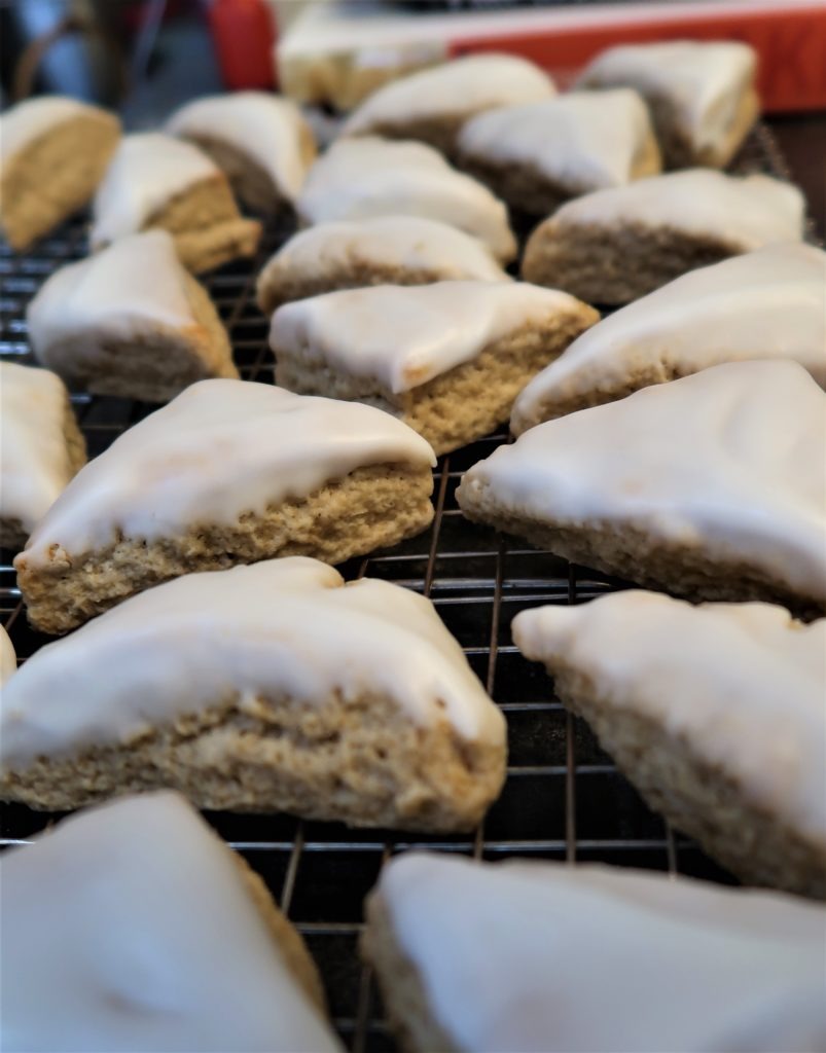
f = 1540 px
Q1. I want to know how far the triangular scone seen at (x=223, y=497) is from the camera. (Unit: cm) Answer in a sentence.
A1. The depth is 30.5 cm.

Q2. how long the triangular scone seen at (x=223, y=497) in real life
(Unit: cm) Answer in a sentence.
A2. It's about 8.5 cm long.

